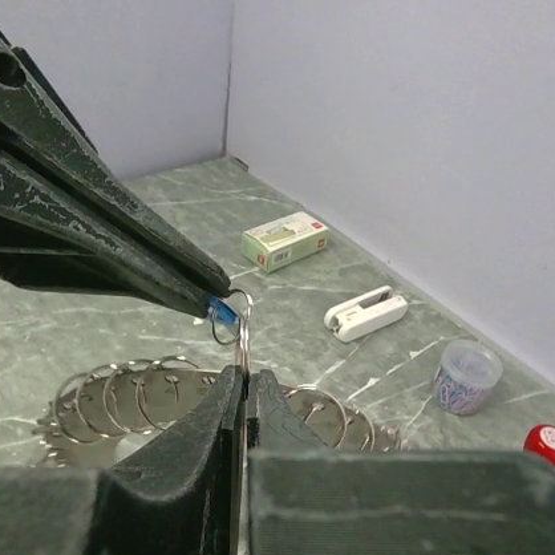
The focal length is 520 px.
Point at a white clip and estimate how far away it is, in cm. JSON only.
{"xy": [368, 312], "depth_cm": 60.8}
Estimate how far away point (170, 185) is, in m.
0.822
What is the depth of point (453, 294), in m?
0.685
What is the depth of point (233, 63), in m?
0.840
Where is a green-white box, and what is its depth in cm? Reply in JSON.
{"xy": [291, 238], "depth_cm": 68.7}
